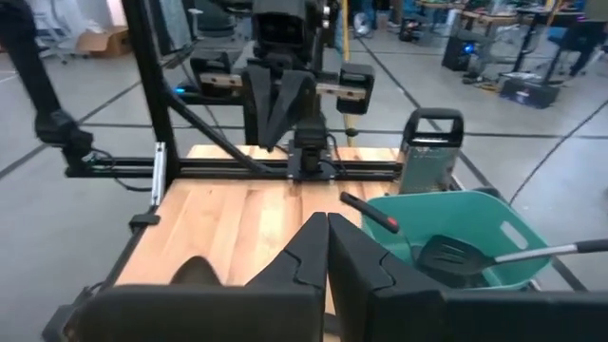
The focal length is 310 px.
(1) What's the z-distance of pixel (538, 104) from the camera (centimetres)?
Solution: 378.4 centimetres
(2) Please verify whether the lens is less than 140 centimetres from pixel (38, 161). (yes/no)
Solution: no
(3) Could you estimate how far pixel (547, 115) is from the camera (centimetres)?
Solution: 357.8 centimetres
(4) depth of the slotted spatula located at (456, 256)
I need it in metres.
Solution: 0.548 metres
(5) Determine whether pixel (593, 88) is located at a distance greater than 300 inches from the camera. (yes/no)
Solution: no
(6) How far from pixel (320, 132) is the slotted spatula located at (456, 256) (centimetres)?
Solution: 40.3 centimetres
